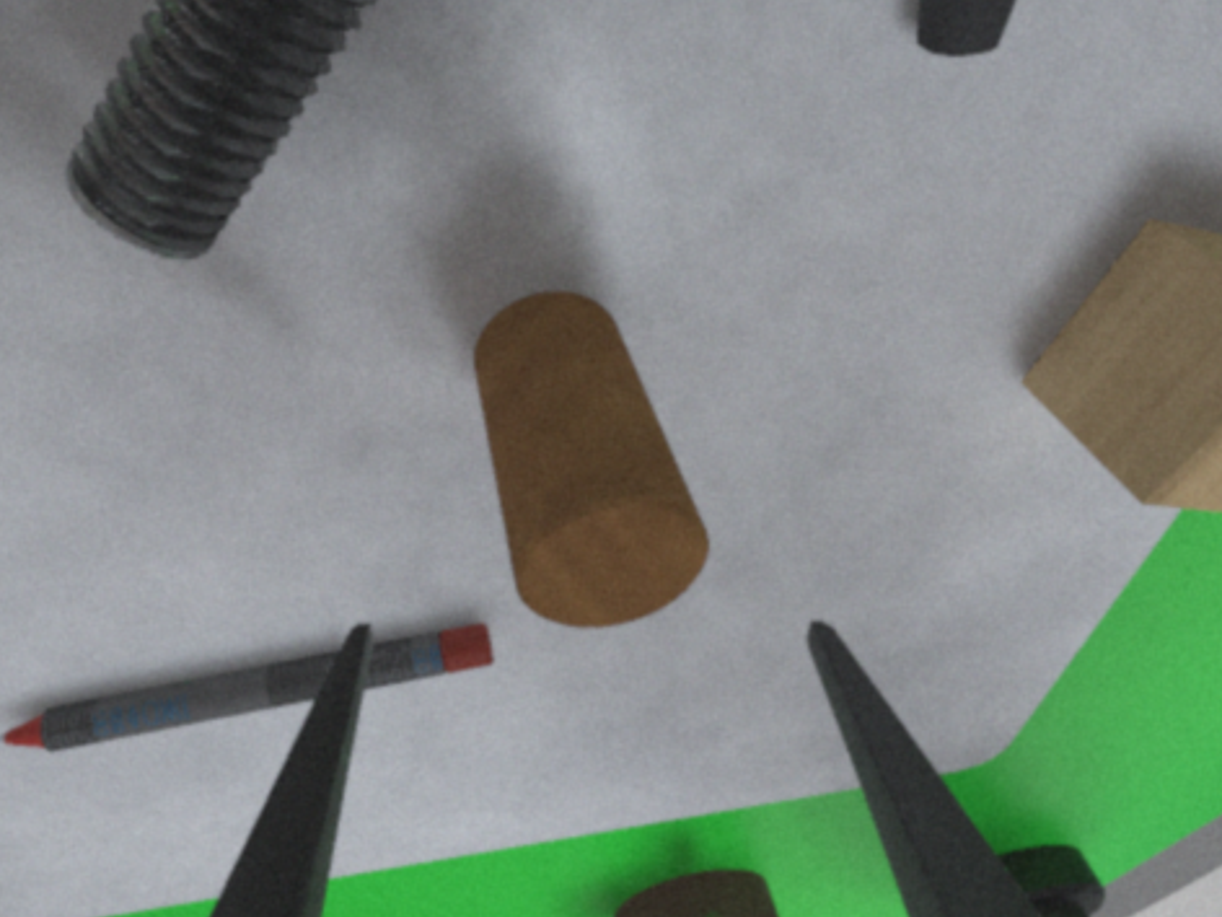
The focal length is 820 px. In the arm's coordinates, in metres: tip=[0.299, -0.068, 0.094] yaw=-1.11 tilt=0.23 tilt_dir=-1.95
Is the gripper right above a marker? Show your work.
Marker: at (244, 690)
Where the gripper would land: (585, 615)
Offset right in the picture ≈ -0.074 m
Offset up in the picture ≈ -0.079 m
Picture right, in the arm's axes = (cos(yaw), sin(yaw)) = (cos(-1.11), sin(-1.11)) = (0.445, -0.896)
Picture up, in the arm's axes = (-sin(yaw), cos(yaw)) = (0.896, 0.445)
Move = offset right × picture right + offset up × picture up = -0.074 × (0.445, -0.896) + (-0.079) × (0.896, 0.445) = (-0.104, 0.031) m
New position = tip + move = (0.299, -0.068) + (-0.104, 0.031) = (0.195, -0.037) m
Length of the move = √((-0.104)² + 0.031²) = 0.109 m
Lined up (within 0.02 m)? 0.109 ≥ 0.02, so no
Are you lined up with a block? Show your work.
Block: at (1205, 374)
Where the gripper would land: (585, 615)
Offset right in the picture ≈ 0.119 m
Offset up in the picture ≈ 0.013 m
Picture right, in the arm's axes = (cos(yaw), sin(yaw)) = (cos(-1.11), sin(-1.11)) = (0.445, -0.896)
Picture up, in the arm's axes = (-sin(yaw), cos(yaw)) = (0.896, 0.445)
Move = offset right × picture right + offset up × picture up = 0.119 × (0.445, -0.896) + 0.013 × (0.896, 0.445) = (0.065, -0.101) m
New position = tip + move = (0.299, -0.068) + (0.065, -0.101) = (0.364, -0.169) m
Length of the move = √(0.065² + (-0.101)²) = 0.120 m
Lined up (within 0.02 m)? 0.120 ≥ 0.02, so no
